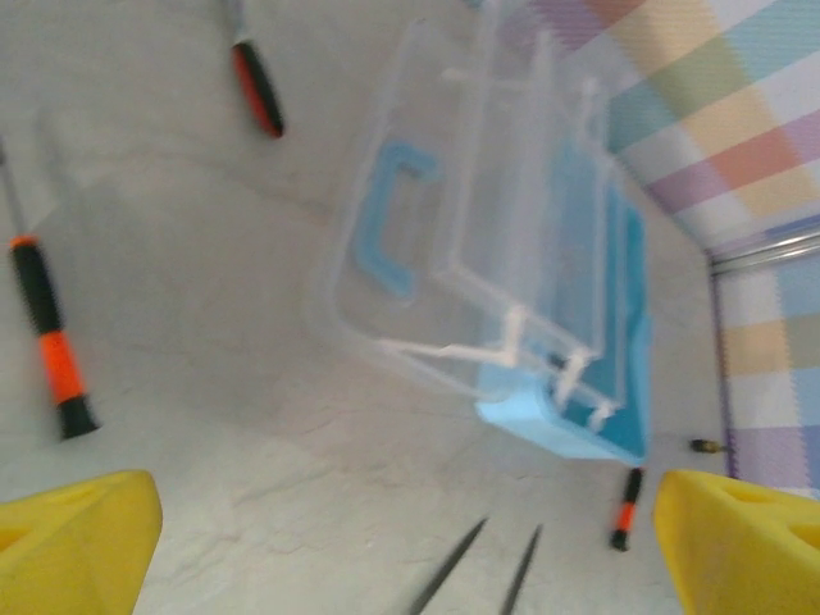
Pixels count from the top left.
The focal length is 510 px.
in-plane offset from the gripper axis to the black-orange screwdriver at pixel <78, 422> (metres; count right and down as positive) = (-0.146, 0.071)
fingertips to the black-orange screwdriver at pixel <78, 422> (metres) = 0.197
